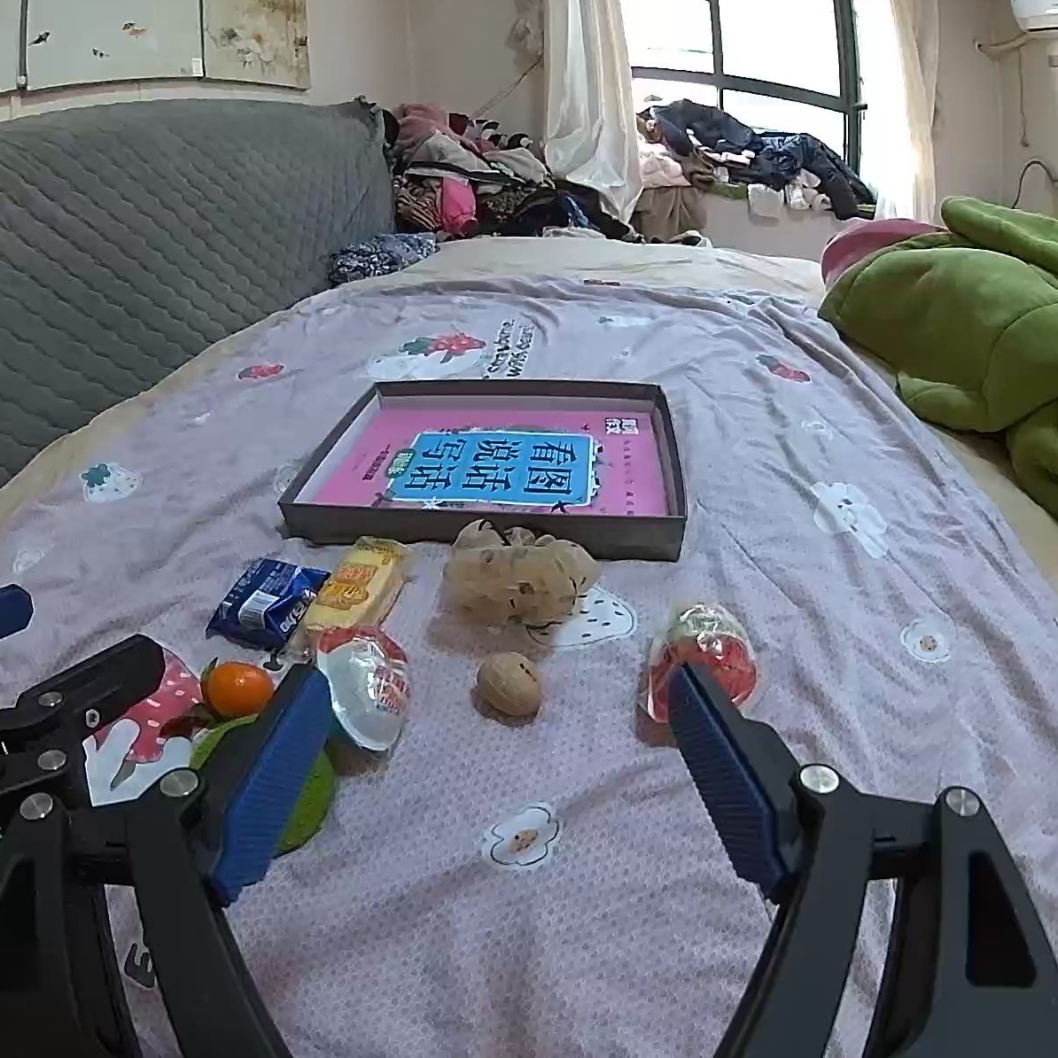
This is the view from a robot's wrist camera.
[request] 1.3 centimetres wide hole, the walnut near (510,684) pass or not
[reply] no
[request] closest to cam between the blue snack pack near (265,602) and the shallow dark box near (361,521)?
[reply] the blue snack pack
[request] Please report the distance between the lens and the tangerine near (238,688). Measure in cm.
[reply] about 25.8 centimetres
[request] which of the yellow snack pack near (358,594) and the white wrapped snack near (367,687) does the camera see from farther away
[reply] the yellow snack pack
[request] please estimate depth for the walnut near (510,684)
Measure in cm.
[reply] about 25.5 centimetres
